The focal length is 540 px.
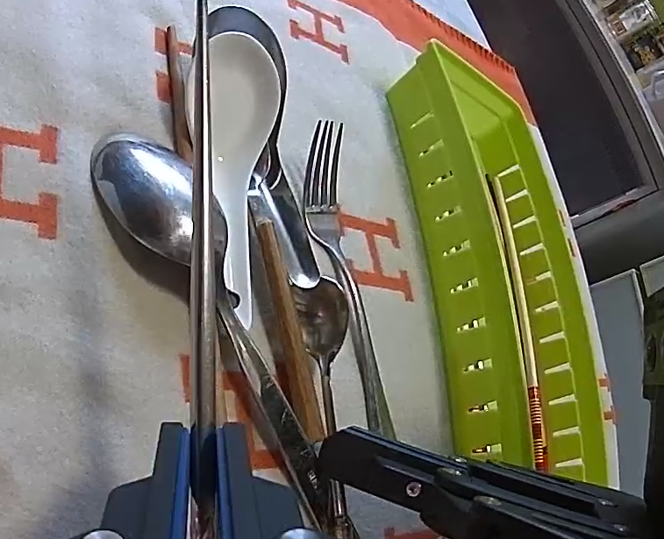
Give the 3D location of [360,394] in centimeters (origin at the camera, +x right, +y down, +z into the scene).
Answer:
(1.3, 5.1, 21.9)

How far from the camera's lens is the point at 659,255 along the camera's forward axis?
74.9 cm

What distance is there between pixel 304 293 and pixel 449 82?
0.516ft

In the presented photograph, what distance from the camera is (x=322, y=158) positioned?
0.243 m

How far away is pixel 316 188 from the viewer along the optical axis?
237 mm

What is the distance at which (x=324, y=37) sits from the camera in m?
0.302

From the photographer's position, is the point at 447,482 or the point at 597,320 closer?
the point at 447,482

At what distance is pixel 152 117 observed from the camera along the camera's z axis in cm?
19.4

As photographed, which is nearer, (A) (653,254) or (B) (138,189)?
(B) (138,189)

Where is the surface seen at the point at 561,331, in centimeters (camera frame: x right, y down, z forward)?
(14.9, 3.7, 32.3)

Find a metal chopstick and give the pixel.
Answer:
[202,231]

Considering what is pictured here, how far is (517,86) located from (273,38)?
38.5 centimetres

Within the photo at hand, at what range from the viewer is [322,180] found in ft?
0.788

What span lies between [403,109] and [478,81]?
0.069m

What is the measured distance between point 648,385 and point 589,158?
2.334 ft

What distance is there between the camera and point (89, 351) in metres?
0.147

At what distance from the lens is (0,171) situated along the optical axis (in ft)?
0.473

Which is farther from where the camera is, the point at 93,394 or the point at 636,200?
the point at 636,200
